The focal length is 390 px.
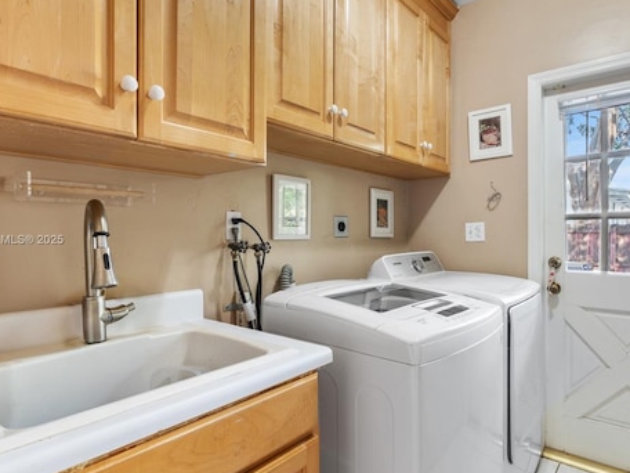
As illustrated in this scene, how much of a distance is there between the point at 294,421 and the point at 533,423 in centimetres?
145

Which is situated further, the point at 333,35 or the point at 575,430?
the point at 575,430

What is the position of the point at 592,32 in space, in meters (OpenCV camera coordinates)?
(1.38, -1.01, 1.89)

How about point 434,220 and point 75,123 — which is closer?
point 75,123

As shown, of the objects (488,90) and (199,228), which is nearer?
(199,228)

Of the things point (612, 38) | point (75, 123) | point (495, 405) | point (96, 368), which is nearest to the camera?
point (75, 123)

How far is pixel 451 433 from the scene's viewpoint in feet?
3.68

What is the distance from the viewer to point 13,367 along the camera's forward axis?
0.90 metres

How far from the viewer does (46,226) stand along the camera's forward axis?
1078 millimetres

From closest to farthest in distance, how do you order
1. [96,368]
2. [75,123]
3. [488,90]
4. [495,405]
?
[75,123] → [96,368] → [495,405] → [488,90]

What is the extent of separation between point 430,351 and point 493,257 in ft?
4.41

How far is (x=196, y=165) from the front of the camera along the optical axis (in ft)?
3.93

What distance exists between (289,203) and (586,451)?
1971 millimetres

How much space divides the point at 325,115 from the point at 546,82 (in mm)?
1363

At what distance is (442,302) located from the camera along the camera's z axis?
1378 mm

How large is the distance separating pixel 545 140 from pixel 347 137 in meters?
1.24

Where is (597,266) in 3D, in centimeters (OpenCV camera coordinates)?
(144, 15, 193)

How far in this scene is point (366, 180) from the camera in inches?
85.3

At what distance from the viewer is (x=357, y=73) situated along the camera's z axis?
158 centimetres

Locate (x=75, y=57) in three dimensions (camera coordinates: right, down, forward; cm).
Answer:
(-48, -36, 80)

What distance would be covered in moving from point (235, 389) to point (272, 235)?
93cm

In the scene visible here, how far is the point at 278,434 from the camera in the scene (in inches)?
34.2

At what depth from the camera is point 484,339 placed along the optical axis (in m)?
1.23
